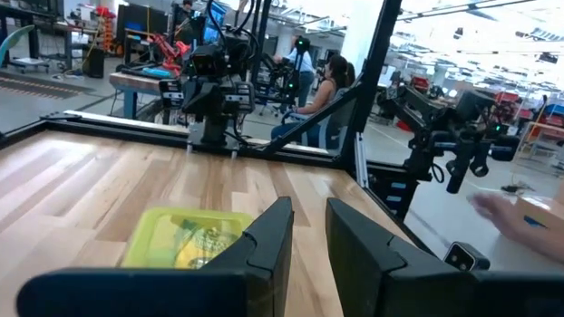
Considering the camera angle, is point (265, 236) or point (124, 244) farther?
point (124, 244)

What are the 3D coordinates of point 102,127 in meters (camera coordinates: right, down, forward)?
(-0.429, -0.075, 0.702)

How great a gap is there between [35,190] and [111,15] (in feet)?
15.685

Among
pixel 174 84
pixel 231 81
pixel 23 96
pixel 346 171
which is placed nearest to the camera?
pixel 231 81

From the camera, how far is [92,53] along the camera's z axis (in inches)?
177.54

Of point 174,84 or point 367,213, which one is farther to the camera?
point 174,84

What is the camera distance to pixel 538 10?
4.189 meters

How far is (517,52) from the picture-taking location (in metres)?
4.411

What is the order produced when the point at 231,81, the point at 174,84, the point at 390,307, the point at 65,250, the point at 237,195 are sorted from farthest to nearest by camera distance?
the point at 174,84
the point at 231,81
the point at 237,195
the point at 65,250
the point at 390,307

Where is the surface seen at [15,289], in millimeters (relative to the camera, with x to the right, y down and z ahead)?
(-253, 125, 280)

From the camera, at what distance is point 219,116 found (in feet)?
2.223

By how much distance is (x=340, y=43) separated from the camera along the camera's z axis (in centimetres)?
474.6

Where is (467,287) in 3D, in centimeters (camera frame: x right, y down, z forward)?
(2.4, 1.6, 3.7)

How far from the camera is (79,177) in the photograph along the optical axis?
0.495 meters

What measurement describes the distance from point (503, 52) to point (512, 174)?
6.185ft

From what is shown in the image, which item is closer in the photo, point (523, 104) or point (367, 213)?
point (367, 213)

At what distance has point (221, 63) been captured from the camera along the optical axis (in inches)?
24.01

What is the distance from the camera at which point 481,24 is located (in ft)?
14.640

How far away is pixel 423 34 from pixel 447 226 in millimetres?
3475

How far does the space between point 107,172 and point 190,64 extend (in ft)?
0.885

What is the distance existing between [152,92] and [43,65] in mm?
4233

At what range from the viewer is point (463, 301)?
0.037 m

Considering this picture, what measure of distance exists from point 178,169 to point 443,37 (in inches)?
209.60
